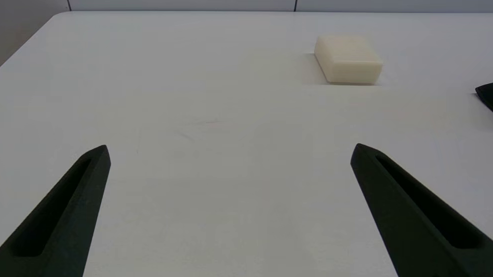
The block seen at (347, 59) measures 0.077 m across.
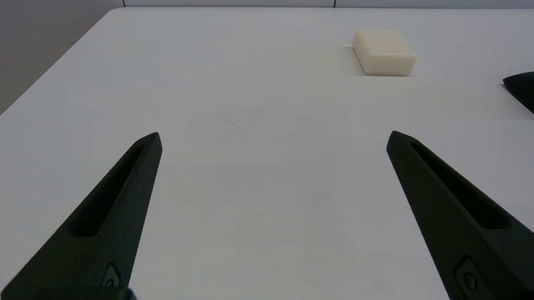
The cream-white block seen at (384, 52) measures 0.076 m across.
